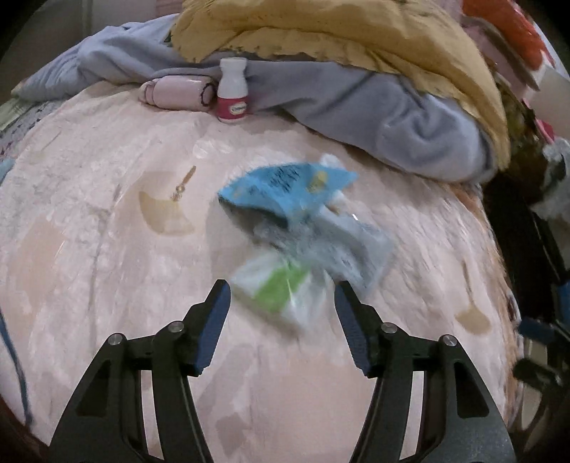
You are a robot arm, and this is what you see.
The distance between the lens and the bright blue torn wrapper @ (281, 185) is 0.181 m.
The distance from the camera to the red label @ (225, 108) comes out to 0.294 m.
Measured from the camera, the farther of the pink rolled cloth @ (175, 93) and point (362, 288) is the pink rolled cloth @ (175, 93).
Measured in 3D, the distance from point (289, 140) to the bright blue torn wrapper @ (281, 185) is 0.144 m.
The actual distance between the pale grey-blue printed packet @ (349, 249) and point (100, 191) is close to 0.282 m.
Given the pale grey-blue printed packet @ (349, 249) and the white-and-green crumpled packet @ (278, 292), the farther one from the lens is the pale grey-blue printed packet.
